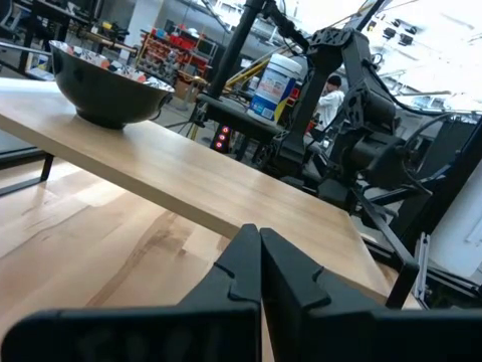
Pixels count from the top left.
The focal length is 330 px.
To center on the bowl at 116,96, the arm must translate left.
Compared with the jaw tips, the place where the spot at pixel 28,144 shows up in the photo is higher.
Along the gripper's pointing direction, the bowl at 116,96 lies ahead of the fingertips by 24.3 cm.
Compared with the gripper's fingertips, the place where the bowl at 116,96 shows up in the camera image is higher.
